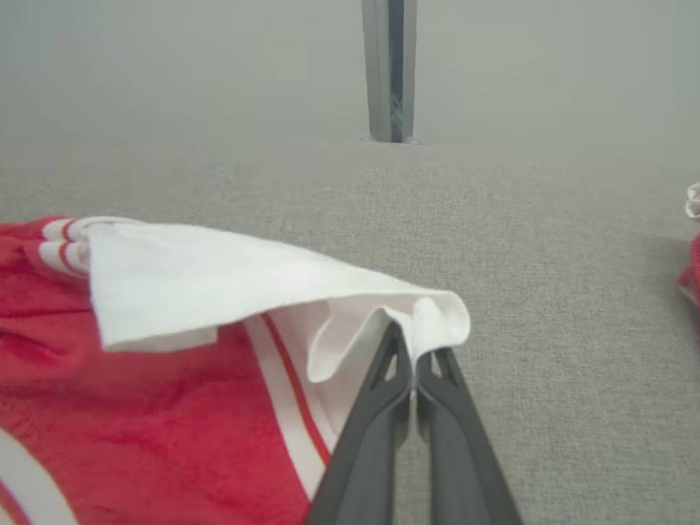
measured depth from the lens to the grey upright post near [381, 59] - 59.1 cm
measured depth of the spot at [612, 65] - 51.6 cm
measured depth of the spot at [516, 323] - 18.0 cm
